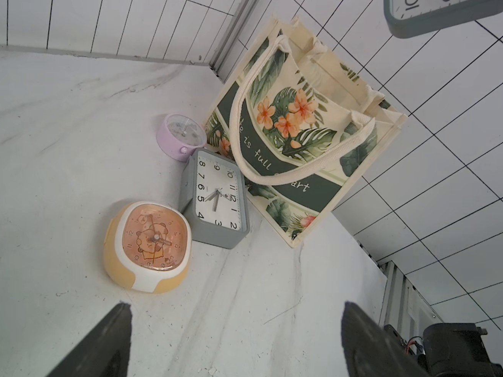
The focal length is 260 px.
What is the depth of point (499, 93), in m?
0.472
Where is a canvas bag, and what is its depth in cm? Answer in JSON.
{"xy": [302, 124], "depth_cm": 35.0}
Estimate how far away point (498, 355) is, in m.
0.309
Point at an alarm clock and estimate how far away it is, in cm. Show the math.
Position in the image: (147, 246)
Edges: (105, 239), (189, 254)
Apparent size = sqrt((189 - 105)^2 + (254 - 239)^2) = 85 px
True size ≈ 9.5 cm
Distance = focal length * true size / apparent size = 260 * 9.5 / 85 = 29.1 cm
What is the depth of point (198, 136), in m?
0.469
